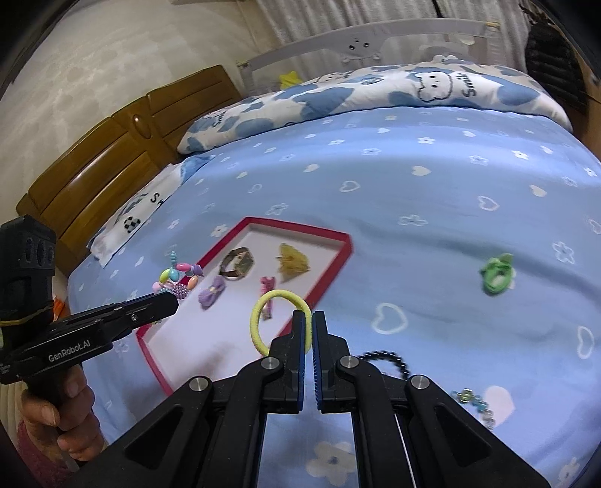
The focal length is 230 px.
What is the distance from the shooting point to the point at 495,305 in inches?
6.95

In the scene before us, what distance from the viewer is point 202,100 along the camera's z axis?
1224mm

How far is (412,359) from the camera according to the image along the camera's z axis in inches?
7.06

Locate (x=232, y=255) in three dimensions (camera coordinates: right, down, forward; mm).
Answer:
(-122, -3, 373)

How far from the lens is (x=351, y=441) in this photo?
14.2 cm

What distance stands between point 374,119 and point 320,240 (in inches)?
22.72

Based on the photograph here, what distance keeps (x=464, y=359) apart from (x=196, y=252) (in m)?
0.470

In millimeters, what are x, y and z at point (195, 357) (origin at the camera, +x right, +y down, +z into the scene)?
(-141, 128, 252)

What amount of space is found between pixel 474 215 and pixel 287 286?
11.23 inches

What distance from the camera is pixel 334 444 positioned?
5.65 inches

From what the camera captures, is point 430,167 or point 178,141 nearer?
point 430,167

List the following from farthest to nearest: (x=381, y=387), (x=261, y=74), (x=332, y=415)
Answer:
(x=261, y=74) > (x=332, y=415) > (x=381, y=387)

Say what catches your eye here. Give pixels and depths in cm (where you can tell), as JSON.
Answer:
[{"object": "green scrunchie", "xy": [495, 276], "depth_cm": 18.9}, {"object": "yellow hair tie", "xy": [280, 320]}, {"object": "tray", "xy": [299, 228], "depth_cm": 33.9}, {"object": "bracelet", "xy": [178, 280]}]

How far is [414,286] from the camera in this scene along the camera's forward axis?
0.763 feet

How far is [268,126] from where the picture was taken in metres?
0.926

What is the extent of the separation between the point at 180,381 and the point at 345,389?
10.24 inches

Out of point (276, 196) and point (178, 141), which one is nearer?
point (276, 196)

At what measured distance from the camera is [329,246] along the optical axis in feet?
1.044
